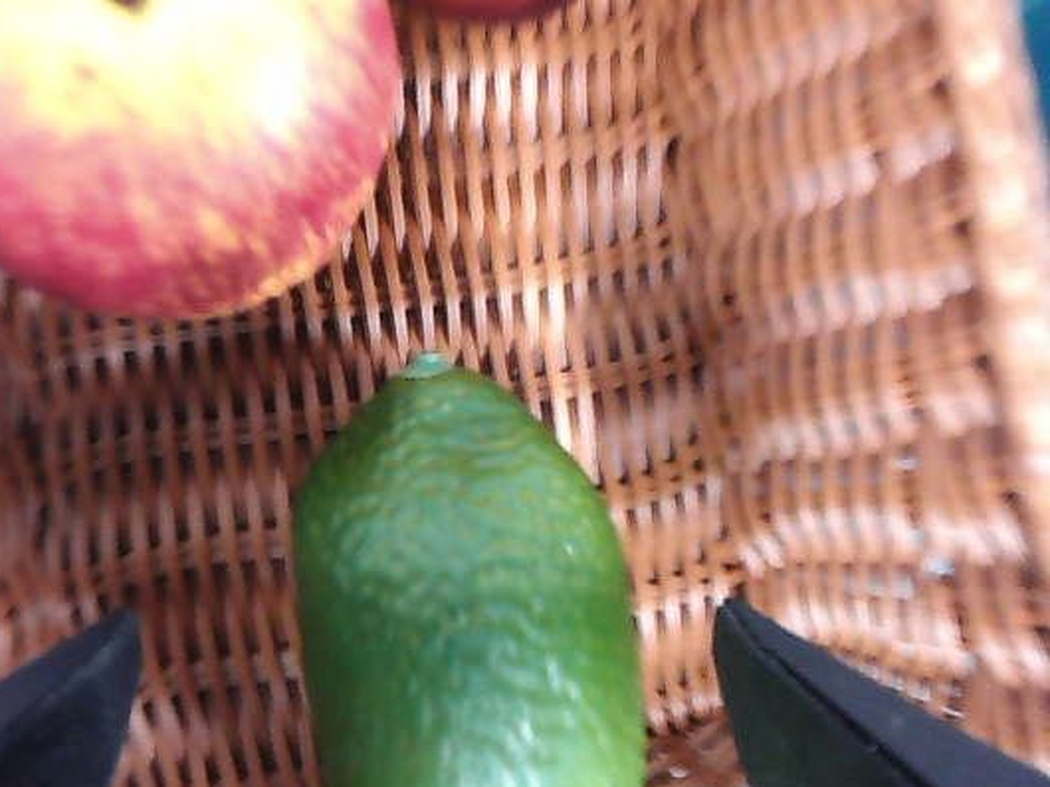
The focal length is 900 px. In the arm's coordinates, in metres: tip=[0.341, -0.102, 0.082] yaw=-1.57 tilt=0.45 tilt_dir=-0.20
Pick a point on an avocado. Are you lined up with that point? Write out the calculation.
Avocado: pixel (466, 629)
Going straight down, the gripper lands at: (438, 630)
Offset right in the image ~ 0.003 m
Offset up in the image ~ 0.001 m
Image right, in the arm's axes = (cos(yaw), sin(yaw)) = (cos(-1.57), sin(-1.57)) = (0.001, -1.000)
Image up, in the arm's axes = (-sin(yaw), cos(yaw)) = (1.000, 0.001)
Move = offset right * image right + offset up * image up = 0.003 * (0.001, -1.000) + 0.001 * (1.000, 0.001) = (0.001, -0.003) m
Goal = tip + move = (0.341, -0.102) + (0.001, -0.003) = (0.342, -0.105) m
Distance to move = sqrt(0.001**2 + (-0.003)**2) = 0.003 m
Lined up (within 0.02 m)? 0.003 < 0.02, so yes
